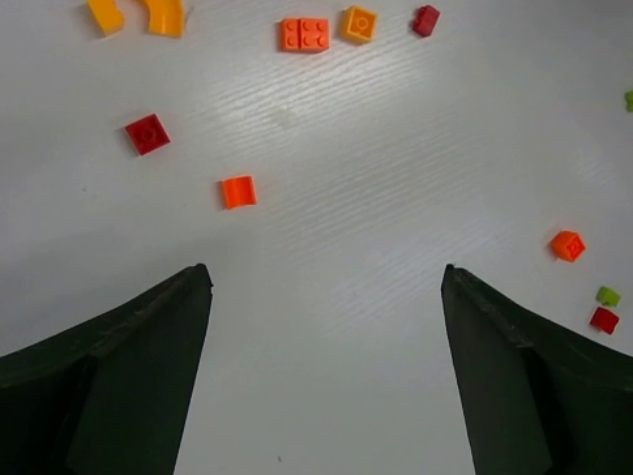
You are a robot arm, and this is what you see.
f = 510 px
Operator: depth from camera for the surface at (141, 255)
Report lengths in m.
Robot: 0.273
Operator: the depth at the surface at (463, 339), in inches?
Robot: 4.9
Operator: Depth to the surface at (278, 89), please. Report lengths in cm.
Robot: 28.2
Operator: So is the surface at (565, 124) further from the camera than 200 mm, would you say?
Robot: Yes.
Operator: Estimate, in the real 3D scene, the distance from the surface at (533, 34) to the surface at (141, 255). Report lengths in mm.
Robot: 284
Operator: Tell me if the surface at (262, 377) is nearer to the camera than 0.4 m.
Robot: Yes.
